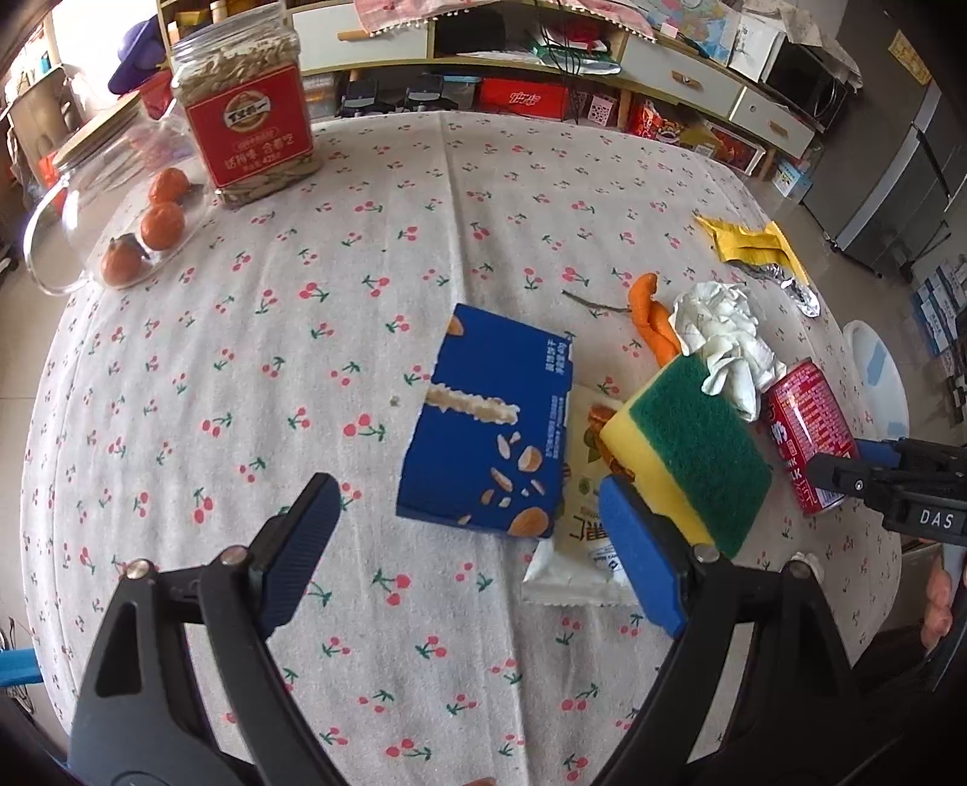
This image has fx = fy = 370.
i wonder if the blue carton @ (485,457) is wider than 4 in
no
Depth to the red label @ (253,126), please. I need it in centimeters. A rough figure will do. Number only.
18
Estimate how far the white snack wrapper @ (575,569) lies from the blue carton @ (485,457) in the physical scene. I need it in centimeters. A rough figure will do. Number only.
6
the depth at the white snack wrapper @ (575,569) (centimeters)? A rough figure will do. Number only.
13
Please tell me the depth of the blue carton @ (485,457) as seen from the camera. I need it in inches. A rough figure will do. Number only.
5
